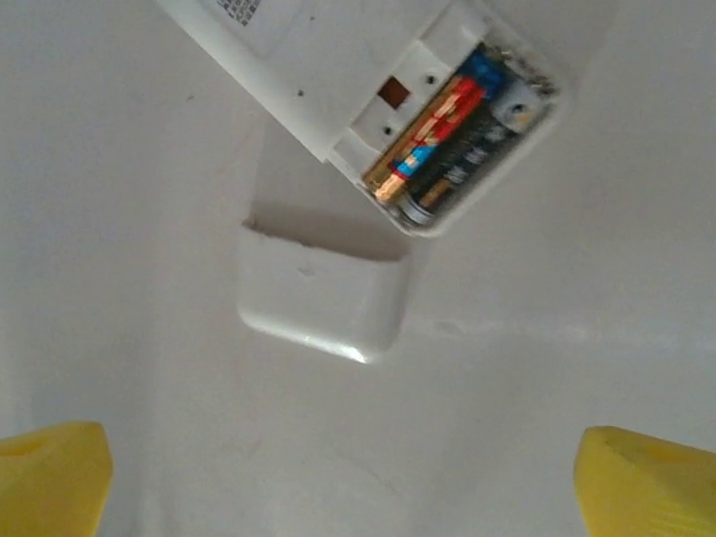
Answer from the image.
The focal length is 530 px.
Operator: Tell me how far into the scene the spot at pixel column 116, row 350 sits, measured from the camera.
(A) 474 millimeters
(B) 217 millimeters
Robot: B
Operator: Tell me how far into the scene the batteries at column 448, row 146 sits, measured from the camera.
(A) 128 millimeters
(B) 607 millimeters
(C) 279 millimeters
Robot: A
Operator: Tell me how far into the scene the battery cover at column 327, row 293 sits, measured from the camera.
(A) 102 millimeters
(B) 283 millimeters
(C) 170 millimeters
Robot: C
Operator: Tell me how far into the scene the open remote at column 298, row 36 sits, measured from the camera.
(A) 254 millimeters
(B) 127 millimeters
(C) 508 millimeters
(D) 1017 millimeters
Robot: B
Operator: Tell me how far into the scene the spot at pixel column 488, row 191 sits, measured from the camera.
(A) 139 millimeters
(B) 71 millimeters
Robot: A
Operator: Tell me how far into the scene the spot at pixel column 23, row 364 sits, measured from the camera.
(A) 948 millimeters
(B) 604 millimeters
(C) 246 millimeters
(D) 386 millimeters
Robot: C
